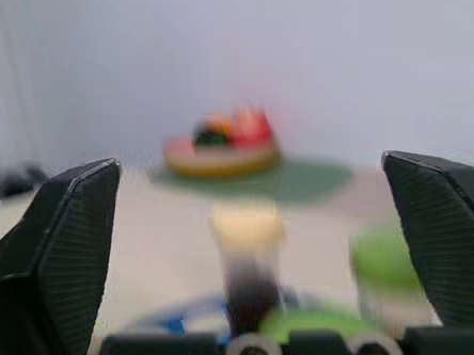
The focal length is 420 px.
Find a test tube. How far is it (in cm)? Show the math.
Pixel: (247, 227)
Edges: (242, 201), (263, 317)
Span in the image = √((263 - 242)² + (317 - 201)²) = 118 px
Real span ≈ 5.7 cm
Distance from the camera = focal length · real span / span in the image = 420 · 5.7 / 118 = 20.3 cm
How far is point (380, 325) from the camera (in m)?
0.149
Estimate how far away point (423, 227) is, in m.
0.085
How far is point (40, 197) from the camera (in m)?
0.074
